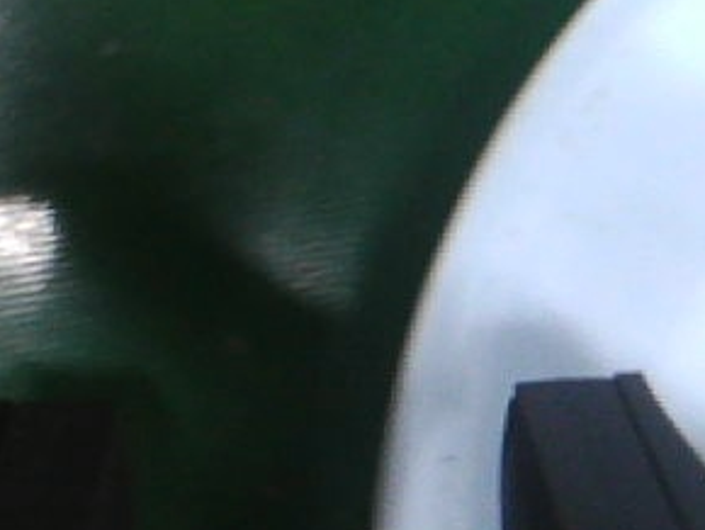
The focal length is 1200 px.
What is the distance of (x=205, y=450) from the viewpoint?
0.134 meters

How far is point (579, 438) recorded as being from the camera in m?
0.101

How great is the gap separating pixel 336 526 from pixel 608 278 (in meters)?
0.045

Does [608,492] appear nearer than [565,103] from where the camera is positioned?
Yes

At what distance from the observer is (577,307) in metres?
0.147

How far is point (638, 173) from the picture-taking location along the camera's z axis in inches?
5.75

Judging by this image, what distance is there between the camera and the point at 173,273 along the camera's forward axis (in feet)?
0.428

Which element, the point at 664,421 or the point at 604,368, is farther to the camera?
the point at 604,368

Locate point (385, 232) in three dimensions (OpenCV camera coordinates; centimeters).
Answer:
(0.4, -0.4, 13.4)

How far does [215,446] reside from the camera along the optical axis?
0.440ft

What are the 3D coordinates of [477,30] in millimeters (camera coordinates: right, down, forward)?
(14, -26, 133)

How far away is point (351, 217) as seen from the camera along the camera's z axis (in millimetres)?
133

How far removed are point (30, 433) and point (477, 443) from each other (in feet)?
0.164

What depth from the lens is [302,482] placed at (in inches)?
5.36

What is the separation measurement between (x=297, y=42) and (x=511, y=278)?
3.7cm

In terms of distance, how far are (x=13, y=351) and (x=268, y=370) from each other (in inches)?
1.09

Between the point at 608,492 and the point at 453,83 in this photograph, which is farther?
the point at 453,83

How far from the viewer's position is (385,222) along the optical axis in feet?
0.440

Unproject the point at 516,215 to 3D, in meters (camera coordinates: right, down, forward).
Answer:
(0.019, -0.006, 0.137)

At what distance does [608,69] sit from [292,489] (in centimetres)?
6.0
